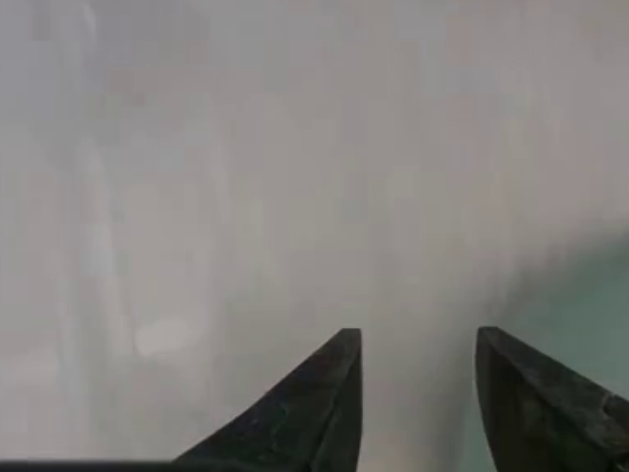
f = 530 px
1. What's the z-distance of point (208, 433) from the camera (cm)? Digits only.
16.5
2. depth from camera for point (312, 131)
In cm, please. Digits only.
18.9
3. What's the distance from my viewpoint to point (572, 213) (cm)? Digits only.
19.4
